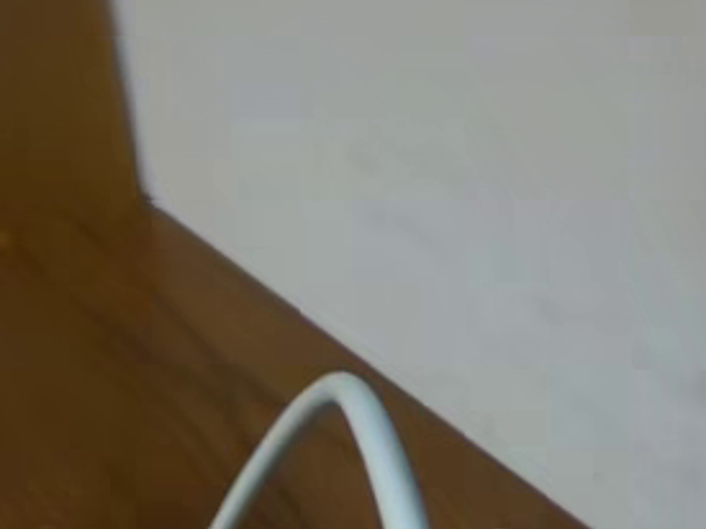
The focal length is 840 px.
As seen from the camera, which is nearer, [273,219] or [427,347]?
[427,347]

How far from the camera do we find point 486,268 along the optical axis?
50.3 cm

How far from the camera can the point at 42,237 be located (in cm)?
83.8

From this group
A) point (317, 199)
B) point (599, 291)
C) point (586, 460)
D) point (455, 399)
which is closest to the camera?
point (599, 291)

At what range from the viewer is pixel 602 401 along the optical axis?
1.501 feet

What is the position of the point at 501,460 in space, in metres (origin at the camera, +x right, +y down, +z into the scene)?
(0.103, 0.135, 0.558)

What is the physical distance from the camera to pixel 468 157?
0.484 m

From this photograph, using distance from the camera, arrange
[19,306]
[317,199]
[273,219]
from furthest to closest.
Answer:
[19,306] > [273,219] > [317,199]

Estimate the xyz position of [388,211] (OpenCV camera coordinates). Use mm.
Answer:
(26, -34, 564)

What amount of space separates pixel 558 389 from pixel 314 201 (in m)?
0.244

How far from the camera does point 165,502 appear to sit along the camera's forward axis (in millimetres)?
549

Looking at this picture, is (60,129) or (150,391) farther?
(60,129)

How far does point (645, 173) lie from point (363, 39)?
214 millimetres

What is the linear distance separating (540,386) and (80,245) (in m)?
0.508

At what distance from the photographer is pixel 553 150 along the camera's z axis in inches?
16.86

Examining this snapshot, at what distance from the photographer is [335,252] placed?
640 mm

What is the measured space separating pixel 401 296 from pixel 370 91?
142mm

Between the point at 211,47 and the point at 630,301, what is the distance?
40.4 centimetres

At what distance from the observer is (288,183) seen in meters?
0.658

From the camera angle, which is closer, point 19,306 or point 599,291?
point 599,291

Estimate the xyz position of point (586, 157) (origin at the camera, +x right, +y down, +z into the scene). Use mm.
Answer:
(118, -53, 412)

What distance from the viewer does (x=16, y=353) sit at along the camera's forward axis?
2.271ft

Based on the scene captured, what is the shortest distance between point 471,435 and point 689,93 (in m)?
0.303
